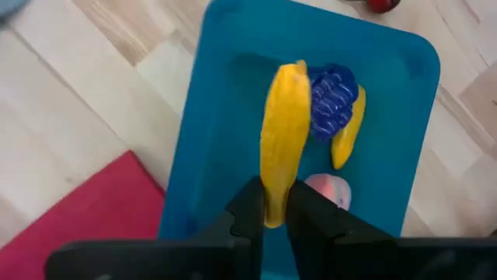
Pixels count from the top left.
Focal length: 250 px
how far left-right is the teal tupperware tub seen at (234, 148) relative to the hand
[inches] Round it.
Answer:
1 inch left, more or less.
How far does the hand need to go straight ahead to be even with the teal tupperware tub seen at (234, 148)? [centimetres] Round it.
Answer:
The teal tupperware tub seen at (234, 148) is 9 centimetres ahead.
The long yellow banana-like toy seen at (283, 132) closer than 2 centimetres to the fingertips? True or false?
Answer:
false
